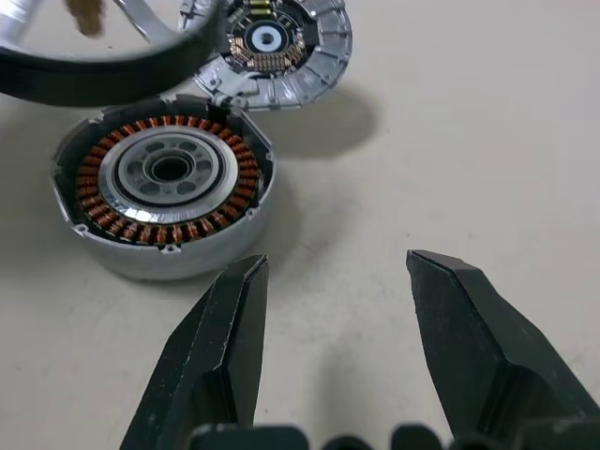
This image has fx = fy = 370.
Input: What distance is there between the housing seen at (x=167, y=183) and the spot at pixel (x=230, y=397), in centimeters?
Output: roughly 11.3 cm
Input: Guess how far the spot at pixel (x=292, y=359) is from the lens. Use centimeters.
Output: roughly 14.2 cm
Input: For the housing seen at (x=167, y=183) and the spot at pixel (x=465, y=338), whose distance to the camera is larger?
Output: the housing seen at (x=167, y=183)
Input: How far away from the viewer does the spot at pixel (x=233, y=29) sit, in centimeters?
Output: roughly 20.0 cm
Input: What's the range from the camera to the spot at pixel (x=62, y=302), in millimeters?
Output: roughly 144 mm
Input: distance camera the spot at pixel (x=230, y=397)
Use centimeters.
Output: roughly 6.5 cm
